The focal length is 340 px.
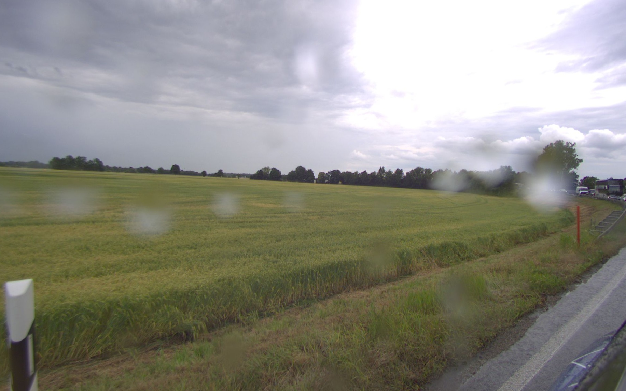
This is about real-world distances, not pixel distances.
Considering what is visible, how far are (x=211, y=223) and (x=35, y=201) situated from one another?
1630 centimetres

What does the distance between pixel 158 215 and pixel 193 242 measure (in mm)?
9256

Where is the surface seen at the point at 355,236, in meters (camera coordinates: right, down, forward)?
(1.77, 1.67, 14.16)

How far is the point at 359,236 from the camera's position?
13958 millimetres

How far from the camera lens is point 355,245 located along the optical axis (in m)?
11.5

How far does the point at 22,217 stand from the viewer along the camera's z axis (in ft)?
51.9

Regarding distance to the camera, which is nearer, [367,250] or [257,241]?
[367,250]

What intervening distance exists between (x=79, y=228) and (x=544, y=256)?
1559cm

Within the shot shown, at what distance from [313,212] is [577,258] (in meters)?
18.1

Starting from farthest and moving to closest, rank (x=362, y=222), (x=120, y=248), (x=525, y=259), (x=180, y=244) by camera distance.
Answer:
(x=362, y=222) → (x=180, y=244) → (x=120, y=248) → (x=525, y=259)

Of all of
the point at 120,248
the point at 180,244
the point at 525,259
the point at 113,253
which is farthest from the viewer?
the point at 180,244

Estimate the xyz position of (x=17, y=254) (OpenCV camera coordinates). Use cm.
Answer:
(-765, 148, 873)

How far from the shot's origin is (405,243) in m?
12.3

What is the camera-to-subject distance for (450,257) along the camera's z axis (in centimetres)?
1133

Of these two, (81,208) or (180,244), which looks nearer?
(180,244)

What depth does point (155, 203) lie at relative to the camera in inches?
1058

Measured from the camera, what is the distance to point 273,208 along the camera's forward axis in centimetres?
2629

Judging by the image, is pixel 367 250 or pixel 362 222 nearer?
pixel 367 250

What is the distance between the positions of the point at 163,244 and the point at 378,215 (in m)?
17.9

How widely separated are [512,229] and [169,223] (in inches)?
646

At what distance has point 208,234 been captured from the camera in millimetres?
12539

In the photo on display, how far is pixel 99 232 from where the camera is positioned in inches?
499

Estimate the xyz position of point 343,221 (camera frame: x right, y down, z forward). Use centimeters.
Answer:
(184, 150, 2027)
